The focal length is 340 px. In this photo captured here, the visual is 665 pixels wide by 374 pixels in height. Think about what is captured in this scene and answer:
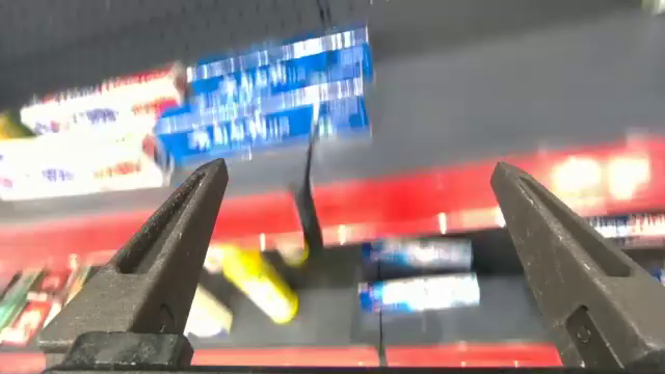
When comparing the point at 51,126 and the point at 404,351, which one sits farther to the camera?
the point at 404,351

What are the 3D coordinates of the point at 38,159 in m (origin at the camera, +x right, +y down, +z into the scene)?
(-0.271, -0.029, 0.312)

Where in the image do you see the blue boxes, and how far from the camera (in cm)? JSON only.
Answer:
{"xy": [269, 94], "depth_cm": 27.6}

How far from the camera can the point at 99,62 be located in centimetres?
52.6

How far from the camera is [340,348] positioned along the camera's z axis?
0.594m

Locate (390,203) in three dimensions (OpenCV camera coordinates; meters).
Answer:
(0.043, 0.009, 0.251)

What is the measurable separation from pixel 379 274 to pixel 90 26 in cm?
61.9

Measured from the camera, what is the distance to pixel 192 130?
0.935 feet

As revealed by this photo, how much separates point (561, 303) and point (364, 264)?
599mm

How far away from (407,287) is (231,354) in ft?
1.174

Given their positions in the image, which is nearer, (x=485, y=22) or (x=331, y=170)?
(x=331, y=170)

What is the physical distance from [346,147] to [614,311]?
0.220 metres

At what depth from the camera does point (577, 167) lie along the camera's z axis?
21.8 cm

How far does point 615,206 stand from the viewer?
0.737ft

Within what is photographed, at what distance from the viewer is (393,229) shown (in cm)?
26.1

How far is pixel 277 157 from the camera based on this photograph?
11.40 inches

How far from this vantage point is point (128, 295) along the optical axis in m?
0.070

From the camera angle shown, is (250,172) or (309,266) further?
(309,266)
